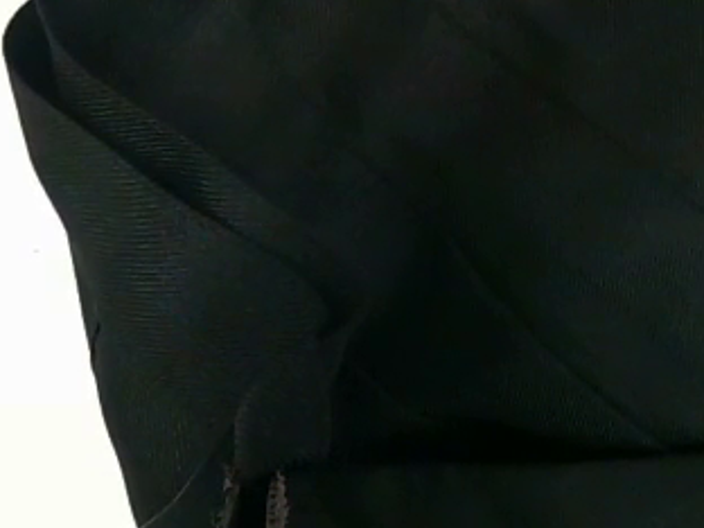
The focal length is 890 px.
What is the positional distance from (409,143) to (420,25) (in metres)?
0.03

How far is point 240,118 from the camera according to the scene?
0.766 ft

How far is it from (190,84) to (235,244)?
0.05m

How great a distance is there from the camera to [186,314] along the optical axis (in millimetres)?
201

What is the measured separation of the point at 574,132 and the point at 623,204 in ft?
0.07

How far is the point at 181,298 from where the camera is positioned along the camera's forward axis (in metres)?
0.20

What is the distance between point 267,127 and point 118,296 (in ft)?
0.20

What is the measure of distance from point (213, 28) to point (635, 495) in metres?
0.16

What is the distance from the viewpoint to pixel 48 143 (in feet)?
0.73

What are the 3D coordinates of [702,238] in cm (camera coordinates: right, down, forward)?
(9.0, -0.6, 23.6)

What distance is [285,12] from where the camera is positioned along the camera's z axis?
236 millimetres

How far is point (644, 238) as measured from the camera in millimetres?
235

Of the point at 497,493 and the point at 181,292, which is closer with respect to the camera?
the point at 181,292

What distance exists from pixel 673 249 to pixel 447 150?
0.06 meters

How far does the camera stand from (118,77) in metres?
0.23

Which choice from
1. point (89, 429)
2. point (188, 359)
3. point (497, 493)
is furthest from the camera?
point (89, 429)

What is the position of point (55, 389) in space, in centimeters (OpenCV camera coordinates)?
(-9.3, 3.9, 26.9)

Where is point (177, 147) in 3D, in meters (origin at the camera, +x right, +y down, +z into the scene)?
(-0.043, -0.028, 0.220)

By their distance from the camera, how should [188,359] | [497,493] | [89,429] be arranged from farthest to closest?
[89,429] → [497,493] → [188,359]

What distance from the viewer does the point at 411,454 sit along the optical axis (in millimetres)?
231

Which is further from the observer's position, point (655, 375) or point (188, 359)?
point (655, 375)

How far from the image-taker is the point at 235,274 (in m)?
0.21
